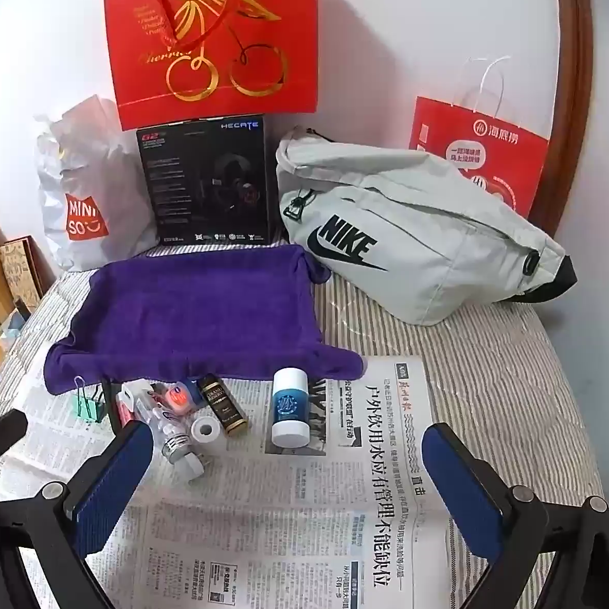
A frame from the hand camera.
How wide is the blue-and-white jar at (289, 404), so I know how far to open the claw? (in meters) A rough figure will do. 0.04 m, roughly.
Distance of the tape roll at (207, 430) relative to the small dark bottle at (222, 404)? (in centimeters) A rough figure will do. 4 cm
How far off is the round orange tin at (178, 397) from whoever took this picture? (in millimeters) That's 316 mm.
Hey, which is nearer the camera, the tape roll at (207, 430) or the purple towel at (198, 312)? Pretty sure it's the tape roll.
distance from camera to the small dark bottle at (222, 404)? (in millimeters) Roughly 322 mm from the viewpoint.
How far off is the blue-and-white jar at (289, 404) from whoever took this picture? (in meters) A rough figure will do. It's roughly 0.29 m from the lens.
